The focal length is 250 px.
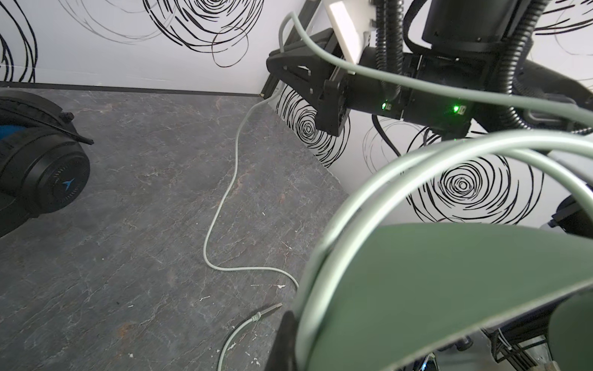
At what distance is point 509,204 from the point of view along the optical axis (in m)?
0.624

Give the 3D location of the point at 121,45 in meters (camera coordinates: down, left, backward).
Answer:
(-0.278, 0.371, -0.538)

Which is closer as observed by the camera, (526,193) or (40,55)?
(40,55)

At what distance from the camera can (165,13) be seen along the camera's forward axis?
552mm

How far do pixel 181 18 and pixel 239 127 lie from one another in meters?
0.267

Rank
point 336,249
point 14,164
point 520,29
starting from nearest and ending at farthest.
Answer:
point 336,249, point 520,29, point 14,164

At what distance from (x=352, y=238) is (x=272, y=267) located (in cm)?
42.8

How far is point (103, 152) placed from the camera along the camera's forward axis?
0.444 meters

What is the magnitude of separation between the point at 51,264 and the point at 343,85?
39.1cm

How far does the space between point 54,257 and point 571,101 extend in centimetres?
54.9

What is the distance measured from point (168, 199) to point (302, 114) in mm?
578

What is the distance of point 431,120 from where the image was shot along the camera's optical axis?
217 mm

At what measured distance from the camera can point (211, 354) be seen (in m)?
0.344

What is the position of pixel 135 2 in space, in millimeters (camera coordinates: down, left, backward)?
(-342, 321, -504)

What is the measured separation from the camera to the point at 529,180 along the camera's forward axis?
0.590 meters

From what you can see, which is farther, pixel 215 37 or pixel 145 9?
pixel 215 37

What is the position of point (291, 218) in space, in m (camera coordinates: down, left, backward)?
(0.070, 0.011, -0.589)

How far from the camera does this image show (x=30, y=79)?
1.573ft

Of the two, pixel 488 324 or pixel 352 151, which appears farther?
pixel 352 151

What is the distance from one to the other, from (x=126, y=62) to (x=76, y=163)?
13.50 inches

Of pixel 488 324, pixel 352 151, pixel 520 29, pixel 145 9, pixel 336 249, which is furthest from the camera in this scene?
pixel 352 151

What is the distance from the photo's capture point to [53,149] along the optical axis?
12.06 inches

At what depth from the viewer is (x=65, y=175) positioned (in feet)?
1.058
